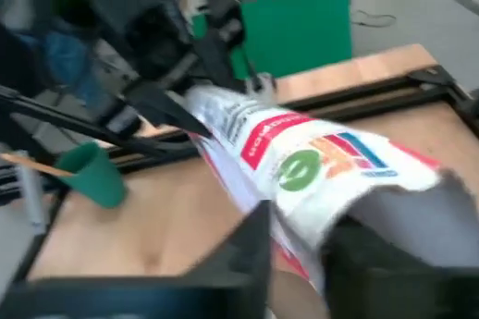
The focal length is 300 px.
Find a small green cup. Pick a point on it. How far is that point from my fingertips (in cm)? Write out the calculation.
Where the fingertips would meet: pixel (286, 216), depth ≈ 10.9 cm
Small green cup: pixel (95, 180), depth ≈ 46.7 cm
Forward = object depth − fingertip depth = 46.7 − 10.9 = 35.8 cm
Right of the fingertips ≈ -26.3 cm
Down from the fingertips ≈ 0.6 cm
Distance = √(forward² + right² + down²) = √(35.8² + (-26.3)² + 0.6²) = 44.4 cm
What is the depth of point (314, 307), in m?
0.328
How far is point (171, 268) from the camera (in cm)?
40.8
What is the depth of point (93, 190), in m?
0.479
